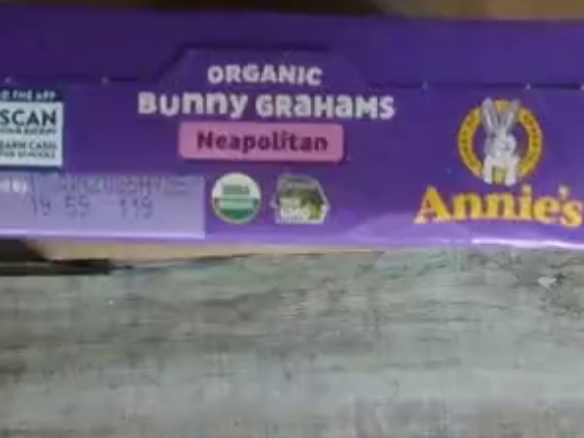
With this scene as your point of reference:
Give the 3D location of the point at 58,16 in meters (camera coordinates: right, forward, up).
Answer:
(-0.046, 0.230, 0.039)

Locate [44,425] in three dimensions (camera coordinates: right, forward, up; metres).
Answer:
(-0.106, 0.504, -0.088)

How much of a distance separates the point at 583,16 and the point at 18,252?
0.722 ft

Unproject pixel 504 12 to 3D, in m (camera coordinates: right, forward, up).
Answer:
(0.076, 0.424, 0.073)

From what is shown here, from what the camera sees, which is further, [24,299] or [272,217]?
[24,299]

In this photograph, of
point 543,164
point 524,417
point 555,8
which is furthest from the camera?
point 524,417

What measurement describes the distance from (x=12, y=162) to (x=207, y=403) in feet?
0.93

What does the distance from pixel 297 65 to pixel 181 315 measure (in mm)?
289

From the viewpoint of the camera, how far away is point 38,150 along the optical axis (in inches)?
9.01

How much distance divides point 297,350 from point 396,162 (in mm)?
281

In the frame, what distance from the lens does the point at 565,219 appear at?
22.4 cm

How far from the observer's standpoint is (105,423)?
1.646 feet

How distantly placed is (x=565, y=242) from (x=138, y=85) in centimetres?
8.7

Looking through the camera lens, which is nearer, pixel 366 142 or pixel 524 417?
pixel 366 142

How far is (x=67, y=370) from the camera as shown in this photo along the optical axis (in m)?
0.50

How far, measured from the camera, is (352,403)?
49.3 centimetres

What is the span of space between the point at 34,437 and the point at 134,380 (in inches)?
1.95

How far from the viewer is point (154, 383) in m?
0.50

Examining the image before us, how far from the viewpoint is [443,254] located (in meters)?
0.49

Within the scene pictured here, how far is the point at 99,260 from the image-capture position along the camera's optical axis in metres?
0.49

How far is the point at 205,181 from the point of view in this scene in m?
0.23

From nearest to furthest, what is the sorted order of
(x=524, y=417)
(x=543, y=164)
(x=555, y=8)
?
(x=543, y=164)
(x=555, y=8)
(x=524, y=417)

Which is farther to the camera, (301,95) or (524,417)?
(524,417)
